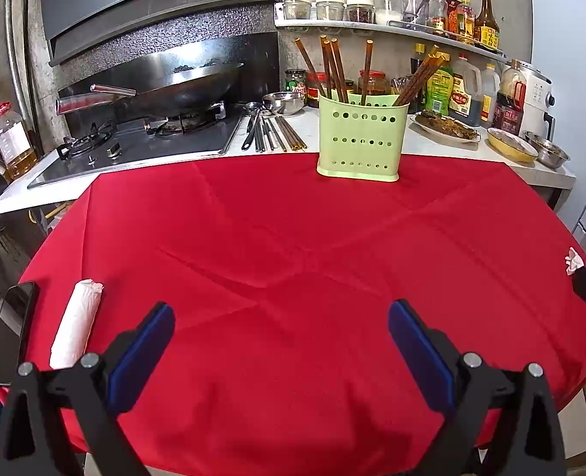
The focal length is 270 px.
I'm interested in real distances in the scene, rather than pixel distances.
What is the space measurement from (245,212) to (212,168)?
16.0 centimetres

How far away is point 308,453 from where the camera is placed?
15.1 centimetres

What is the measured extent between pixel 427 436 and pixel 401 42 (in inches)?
39.37

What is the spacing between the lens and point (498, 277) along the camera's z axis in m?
0.261

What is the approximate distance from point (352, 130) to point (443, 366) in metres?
0.372

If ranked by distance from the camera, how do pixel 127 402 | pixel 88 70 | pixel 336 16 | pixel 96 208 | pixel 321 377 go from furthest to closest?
1. pixel 88 70
2. pixel 336 16
3. pixel 96 208
4. pixel 321 377
5. pixel 127 402

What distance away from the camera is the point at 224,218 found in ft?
1.170

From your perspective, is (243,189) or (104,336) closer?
(104,336)

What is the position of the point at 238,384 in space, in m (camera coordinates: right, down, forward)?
(-0.044, 0.122, 0.195)

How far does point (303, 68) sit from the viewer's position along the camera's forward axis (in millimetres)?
751

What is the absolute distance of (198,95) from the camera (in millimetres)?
538

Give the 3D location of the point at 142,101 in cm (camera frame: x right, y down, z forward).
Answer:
(-34.3, -31.2, 48.0)

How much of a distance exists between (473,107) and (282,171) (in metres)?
0.779

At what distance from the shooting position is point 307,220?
1.146ft

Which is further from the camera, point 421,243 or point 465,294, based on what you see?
point 421,243

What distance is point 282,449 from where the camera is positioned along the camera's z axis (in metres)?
0.154

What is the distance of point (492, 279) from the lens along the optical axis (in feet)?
0.854

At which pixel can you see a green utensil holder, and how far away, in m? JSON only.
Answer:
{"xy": [359, 139], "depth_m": 0.384}
